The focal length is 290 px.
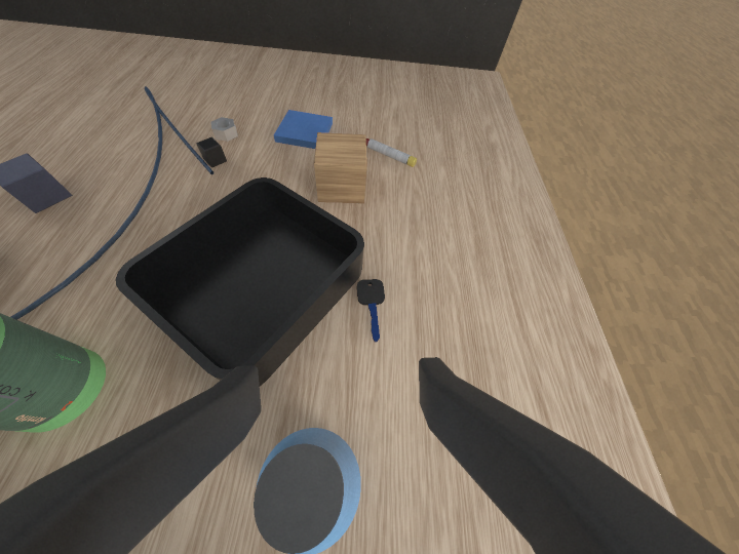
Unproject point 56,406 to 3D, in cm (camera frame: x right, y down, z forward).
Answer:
(-19.0, 7.9, 17.6)

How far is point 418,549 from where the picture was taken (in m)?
0.171

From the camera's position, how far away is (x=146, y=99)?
15.26 inches

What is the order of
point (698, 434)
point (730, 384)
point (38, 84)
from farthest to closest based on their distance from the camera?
point (730, 384) > point (698, 434) > point (38, 84)

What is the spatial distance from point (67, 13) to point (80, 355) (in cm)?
69.3

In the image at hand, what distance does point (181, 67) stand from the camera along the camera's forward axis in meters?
0.437

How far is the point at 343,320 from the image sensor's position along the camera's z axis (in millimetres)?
243

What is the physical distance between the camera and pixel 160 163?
325 mm

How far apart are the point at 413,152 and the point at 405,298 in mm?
211

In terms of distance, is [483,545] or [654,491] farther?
[654,491]

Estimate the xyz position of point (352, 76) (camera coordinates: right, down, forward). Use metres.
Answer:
(-0.027, -0.319, 0.460)

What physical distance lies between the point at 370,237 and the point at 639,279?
128.9cm

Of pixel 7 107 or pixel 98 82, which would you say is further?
pixel 98 82

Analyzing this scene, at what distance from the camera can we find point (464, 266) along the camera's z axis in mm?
281

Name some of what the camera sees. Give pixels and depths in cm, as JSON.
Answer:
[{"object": "block", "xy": [341, 167], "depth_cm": 27.4}, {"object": "bottle", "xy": [307, 491], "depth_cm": 9.9}, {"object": "key", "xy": [372, 300], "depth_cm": 25.1}, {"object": "tile", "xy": [302, 128], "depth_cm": 36.3}, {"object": "tray", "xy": [245, 277], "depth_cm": 25.4}, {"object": "marker", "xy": [391, 152], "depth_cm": 35.1}]

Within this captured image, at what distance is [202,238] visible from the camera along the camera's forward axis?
0.251 meters

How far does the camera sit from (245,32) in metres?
0.519

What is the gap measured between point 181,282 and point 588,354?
349 mm
